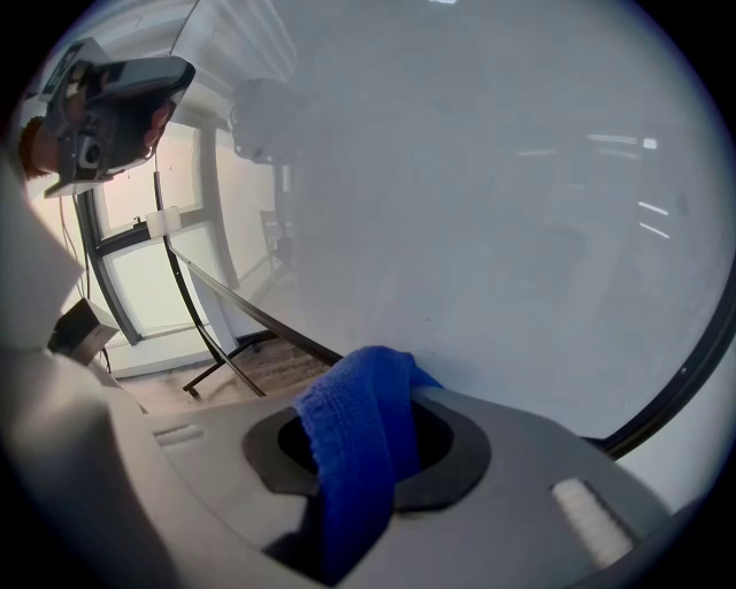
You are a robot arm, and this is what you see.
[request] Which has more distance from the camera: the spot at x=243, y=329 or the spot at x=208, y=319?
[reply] spot at x=243, y=329
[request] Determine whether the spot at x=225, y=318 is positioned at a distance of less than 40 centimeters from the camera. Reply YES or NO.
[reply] NO
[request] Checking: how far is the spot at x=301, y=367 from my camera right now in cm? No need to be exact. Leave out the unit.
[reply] 102
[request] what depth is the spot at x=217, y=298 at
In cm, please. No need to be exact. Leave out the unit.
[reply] 89
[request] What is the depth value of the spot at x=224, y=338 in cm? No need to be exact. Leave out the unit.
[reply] 97
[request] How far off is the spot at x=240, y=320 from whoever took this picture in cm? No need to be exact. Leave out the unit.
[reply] 102
